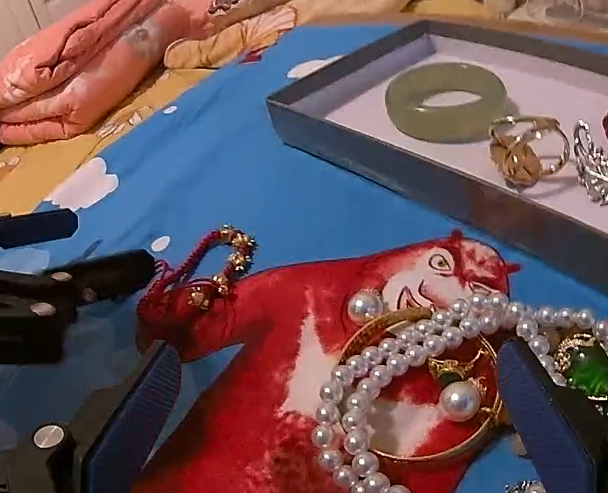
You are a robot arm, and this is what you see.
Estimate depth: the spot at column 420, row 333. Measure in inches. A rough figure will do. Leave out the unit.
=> 6
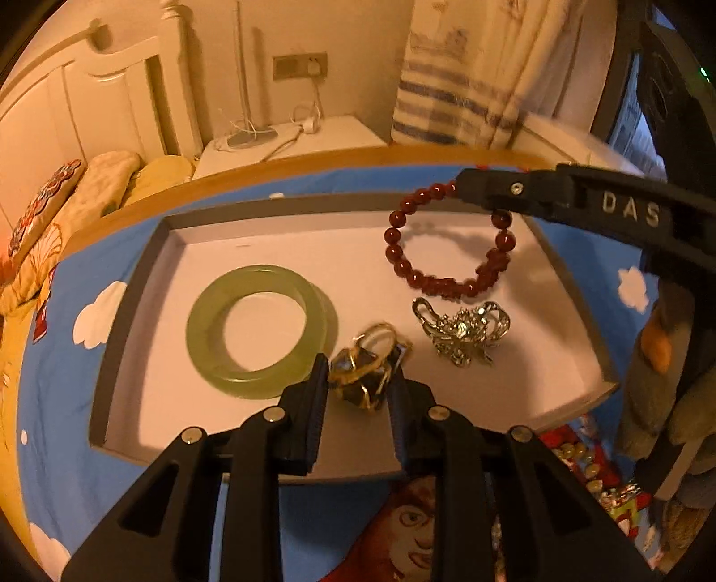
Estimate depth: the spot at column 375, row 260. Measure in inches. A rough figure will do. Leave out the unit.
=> 7
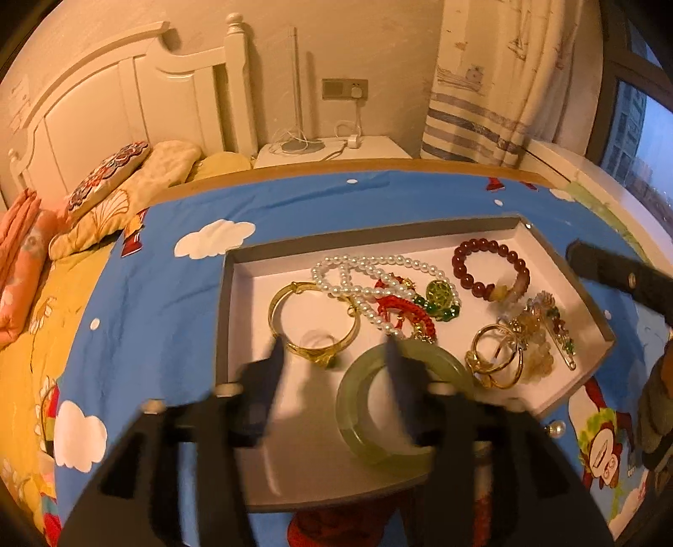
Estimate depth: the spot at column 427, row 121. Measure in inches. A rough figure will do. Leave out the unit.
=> 28
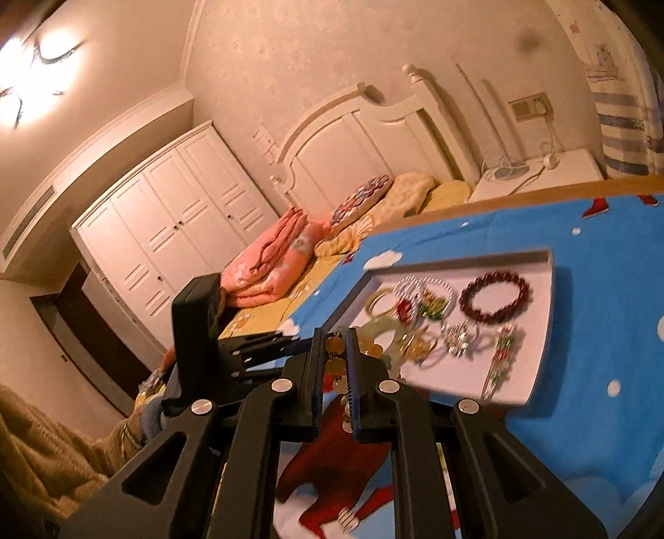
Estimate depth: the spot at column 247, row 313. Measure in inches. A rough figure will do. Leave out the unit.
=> 54
